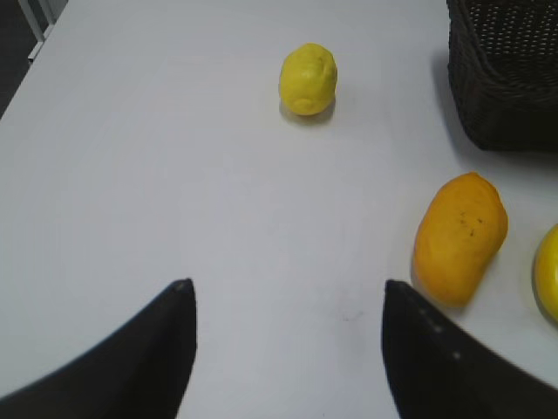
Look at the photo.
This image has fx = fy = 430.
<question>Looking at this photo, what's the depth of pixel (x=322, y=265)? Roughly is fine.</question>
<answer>0.33 metres</answer>
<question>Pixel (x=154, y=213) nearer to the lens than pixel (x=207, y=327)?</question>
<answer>no</answer>
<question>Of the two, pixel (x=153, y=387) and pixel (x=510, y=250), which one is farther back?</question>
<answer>pixel (x=510, y=250)</answer>
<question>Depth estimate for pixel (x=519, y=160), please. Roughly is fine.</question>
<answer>0.39 metres</answer>
